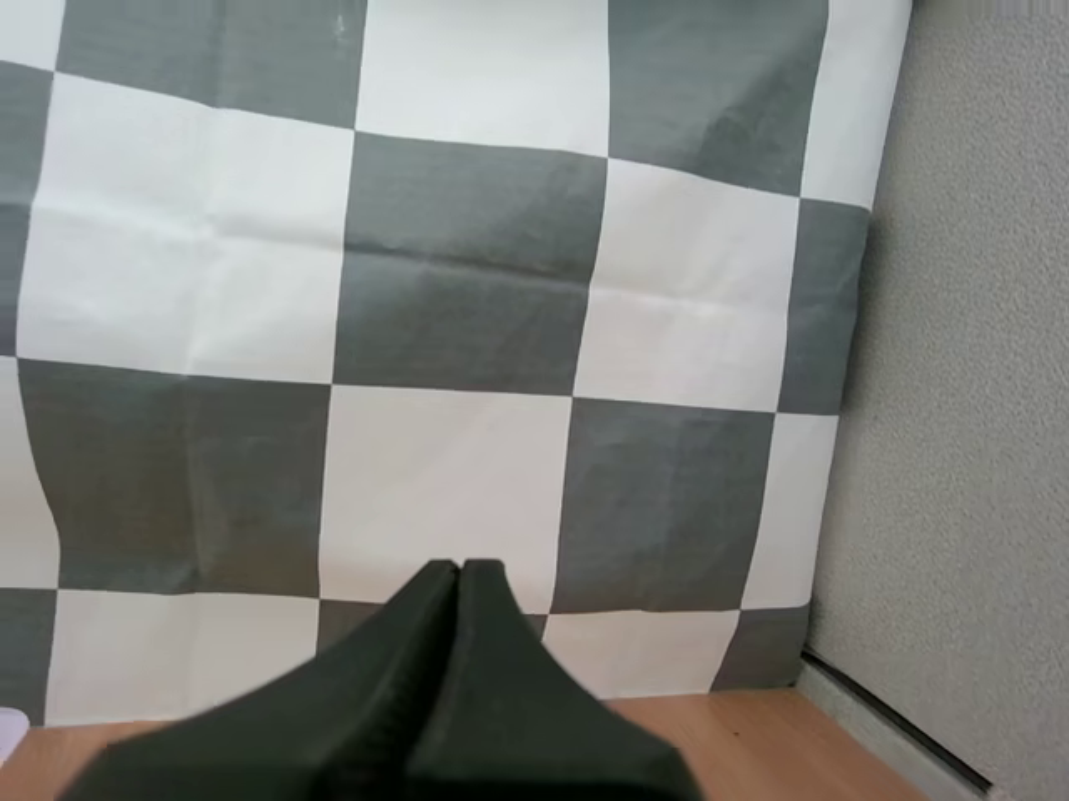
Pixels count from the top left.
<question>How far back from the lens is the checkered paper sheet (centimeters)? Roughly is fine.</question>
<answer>About 37 cm.</answer>
